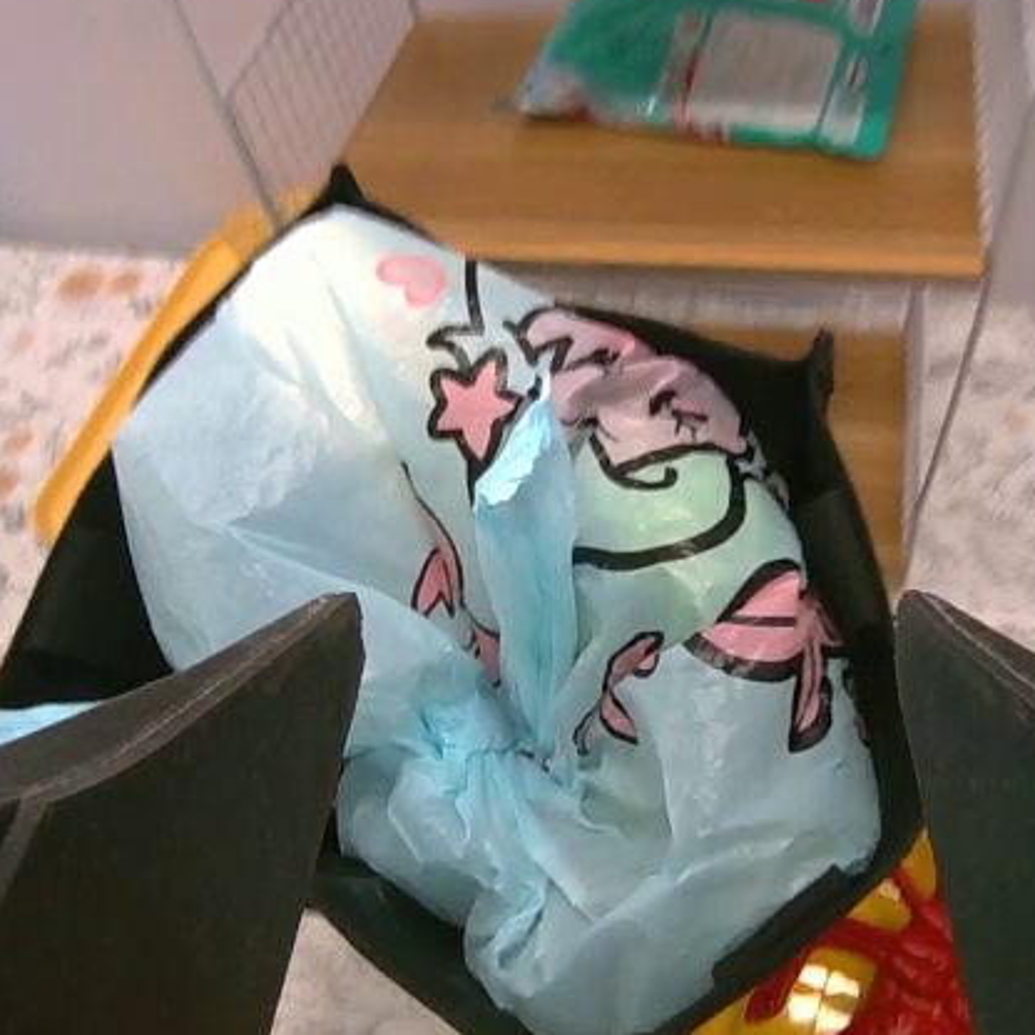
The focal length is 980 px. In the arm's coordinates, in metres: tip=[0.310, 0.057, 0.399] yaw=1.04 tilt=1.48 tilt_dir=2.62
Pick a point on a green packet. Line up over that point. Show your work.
Green packet: pixel (730, 53)
Where the gripper would land: (673, 813)
Offset right in the image ≈ 0.032 m
Offset up in the image ≈ 0.335 m
Image right, in the arm's axes = (cos(yaw), sin(yaw)) = (cos(1.04), sin(1.04)) = (0.506, 0.862)
Image up, in the arm's axes = (-sin(yaw), cos(yaw)) = (-0.862, 0.506)
Move = offset right × image right + offset up × image up = 0.032 × (0.506, 0.862) + 0.335 × (-0.862, 0.506) = (-0.273, 0.197) m
New position = tip + move = (0.310, 0.057) + (-0.273, 0.197) = (0.037, 0.254) m
Distance to move = √((-0.273)² + 0.197²) = 0.337 m
Already lined up (within 0.02 m)? 0.337 ≥ 0.02, so no
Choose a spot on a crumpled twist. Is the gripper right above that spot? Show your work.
Crumpled twist: pixel (491, 705)
Where the gripper would land: (673, 813)
Offset right in the image ≈ -0.061 m
Offset up in the image ≈ 0.052 m
Image right, in the arm's axes = (cos(yaw), sin(yaw)) = (cos(1.04), sin(1.04)) = (0.506, 0.862)
Image up, in the arm's axes = (-sin(yaw), cos(yaw)) = (-0.862, 0.506)
Move = offset right × image right + offset up × image up = -0.061 × (0.506, 0.862) + 0.052 × (-0.862, 0.506) = (-0.076, -0.026) m
New position = tip + move = (0.310, 0.057) + (-0.076, -0.026) = (0.234, 0.031) m
Distance to move = √((-0.076)² + (-0.026)²) = 0.080 m
Lined up (within 0.02 m)? 0.080 ≥ 0.02, so no
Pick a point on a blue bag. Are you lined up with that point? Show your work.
Blue bag: pixel (633, 630)
Where the gripper would land: (673, 813)
Offset right in the image ≈ -0.010 m
Offset up in the image ≈ 0.046 m
Image right, in the arm's axes = (cos(yaw), sin(yaw)) = (cos(1.04), sin(1.04)) = (0.506, 0.862)
Image up, in the arm's axes = (-sin(yaw), cos(yaw)) = (-0.862, 0.506)
Move = offset right × image right + offset up × image up = -0.010 × (0.506, 0.862) + 0.046 × (-0.862, 0.506) = (-0.045, 0.015) m
New position = tip + move = (0.310, 0.057) + (-0.045, 0.015) = (0.265, 0.072) m
Distance to move = √((-0.045)² + 0.015²) = 0.047 m
Lined up (within 0.02 m)? 0.047 ≥ 0.02, so no
